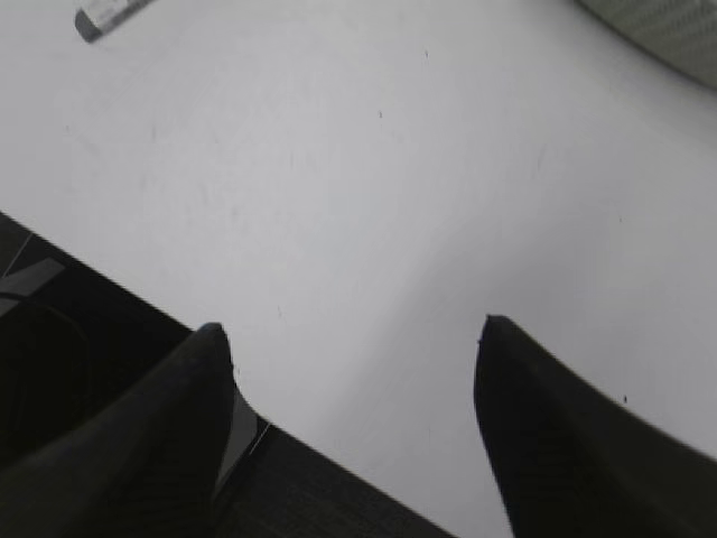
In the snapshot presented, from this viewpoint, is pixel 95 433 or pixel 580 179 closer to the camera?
pixel 95 433

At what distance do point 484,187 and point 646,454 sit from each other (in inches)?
10.87

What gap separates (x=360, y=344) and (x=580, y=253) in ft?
0.48

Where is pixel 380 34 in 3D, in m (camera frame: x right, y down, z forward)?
(0.011, -0.129, 0.331)

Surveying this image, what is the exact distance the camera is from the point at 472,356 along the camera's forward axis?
343mm

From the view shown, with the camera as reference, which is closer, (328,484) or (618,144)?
(618,144)

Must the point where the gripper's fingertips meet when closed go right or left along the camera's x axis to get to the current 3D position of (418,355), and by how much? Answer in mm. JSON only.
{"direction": "right", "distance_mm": 37}

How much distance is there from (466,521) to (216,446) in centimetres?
29.1

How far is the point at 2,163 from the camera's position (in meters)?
0.33

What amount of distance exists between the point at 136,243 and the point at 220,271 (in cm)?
5.4

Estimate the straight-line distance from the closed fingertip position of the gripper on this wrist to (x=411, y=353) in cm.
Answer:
22.8

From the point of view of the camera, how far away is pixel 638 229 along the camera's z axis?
34.0 centimetres

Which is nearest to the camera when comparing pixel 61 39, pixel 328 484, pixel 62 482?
pixel 62 482

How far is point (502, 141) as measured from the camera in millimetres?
336

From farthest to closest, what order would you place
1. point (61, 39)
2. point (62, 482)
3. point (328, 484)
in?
point (328, 484), point (61, 39), point (62, 482)

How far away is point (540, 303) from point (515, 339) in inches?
9.78

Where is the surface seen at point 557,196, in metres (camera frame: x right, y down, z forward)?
(0.120, -0.032, 0.338)

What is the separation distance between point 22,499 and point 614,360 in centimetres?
34.7

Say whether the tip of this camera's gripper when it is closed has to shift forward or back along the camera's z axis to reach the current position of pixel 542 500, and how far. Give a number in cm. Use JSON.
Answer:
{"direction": "back", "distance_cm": 3.5}

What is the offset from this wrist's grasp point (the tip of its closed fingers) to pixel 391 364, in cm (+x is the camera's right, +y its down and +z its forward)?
(2.0, 4.7, 22.2)

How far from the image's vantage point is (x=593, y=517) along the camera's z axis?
0.07m

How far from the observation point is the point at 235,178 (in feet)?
1.10

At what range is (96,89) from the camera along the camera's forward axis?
1.087 ft

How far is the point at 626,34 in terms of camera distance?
1.058 ft

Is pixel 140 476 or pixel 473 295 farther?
pixel 473 295

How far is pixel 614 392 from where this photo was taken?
34.6cm

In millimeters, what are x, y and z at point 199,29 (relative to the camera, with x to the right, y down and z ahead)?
(-96, -130, 330)
